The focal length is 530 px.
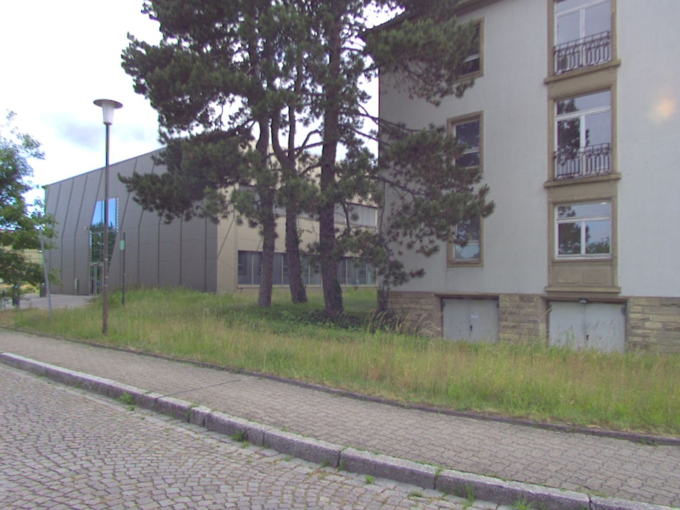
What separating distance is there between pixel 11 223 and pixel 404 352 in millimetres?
18006

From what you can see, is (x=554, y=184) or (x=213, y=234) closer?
(x=554, y=184)

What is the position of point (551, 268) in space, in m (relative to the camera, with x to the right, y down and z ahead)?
(7.15, 0.46, 18.11)

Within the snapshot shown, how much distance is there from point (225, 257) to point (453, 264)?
1549cm

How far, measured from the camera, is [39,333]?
13541 mm

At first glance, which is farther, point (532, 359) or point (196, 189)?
point (196, 189)

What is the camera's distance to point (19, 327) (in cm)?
1485

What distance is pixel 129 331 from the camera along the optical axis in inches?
458

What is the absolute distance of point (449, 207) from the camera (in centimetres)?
1490

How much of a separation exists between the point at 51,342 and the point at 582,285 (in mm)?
15581

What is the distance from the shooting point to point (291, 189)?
13769mm

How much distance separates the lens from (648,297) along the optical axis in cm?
1619

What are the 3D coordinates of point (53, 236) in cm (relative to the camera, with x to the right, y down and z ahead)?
(-1106, -67, 2021)

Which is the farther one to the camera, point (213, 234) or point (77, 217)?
point (77, 217)

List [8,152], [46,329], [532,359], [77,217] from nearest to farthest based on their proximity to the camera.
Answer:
[532,359]
[46,329]
[8,152]
[77,217]

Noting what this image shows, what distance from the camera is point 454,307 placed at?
2094 centimetres

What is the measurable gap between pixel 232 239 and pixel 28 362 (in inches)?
881

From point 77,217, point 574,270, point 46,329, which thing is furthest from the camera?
point 77,217

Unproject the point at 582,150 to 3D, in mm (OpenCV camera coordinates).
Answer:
(7983, -3323, 17766)

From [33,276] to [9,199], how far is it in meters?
3.05

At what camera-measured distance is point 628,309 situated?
55.5ft

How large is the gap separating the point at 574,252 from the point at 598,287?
1400mm

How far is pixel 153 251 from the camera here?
35.6 metres
